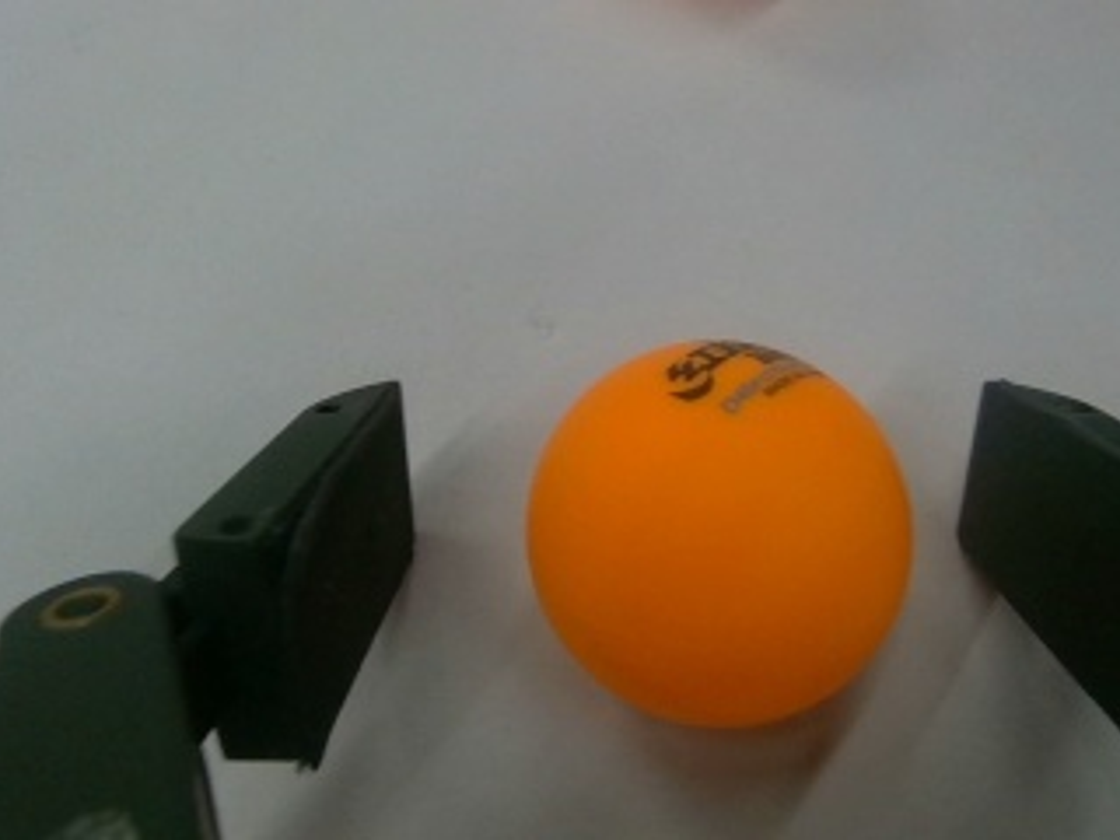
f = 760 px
Before I do anything, I need to know how wide the ball at (722, 533) is. Measure in inches. -> 1.5 in
Find the depth of the ball at (722, 533). Measure in inches. -> 2.6 in
